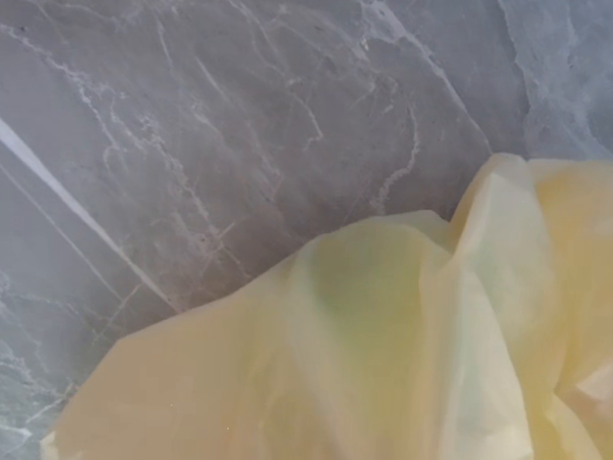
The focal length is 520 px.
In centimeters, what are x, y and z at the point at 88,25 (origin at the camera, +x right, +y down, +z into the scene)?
(-6.9, -6.2, 20.7)

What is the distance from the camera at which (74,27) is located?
0.21 m

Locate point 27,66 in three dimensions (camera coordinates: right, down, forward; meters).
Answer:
(-0.088, -0.048, 0.207)

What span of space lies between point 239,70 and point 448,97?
0.08 m

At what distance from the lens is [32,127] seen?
0.21 m

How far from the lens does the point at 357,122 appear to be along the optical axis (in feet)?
0.70

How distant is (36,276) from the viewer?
0.21 m

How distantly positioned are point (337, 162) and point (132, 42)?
0.08 metres

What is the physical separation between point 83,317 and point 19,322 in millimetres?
20

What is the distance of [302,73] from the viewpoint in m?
0.21

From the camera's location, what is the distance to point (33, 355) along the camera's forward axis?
0.21 meters

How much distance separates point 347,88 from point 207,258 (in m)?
0.08

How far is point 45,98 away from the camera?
207 mm

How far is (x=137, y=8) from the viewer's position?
0.682ft

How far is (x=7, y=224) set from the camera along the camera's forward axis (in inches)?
8.20

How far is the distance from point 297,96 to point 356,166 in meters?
0.03

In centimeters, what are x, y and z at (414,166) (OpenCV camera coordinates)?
(4.6, -2.4, 21.6)

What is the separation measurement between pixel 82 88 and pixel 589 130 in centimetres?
20.0
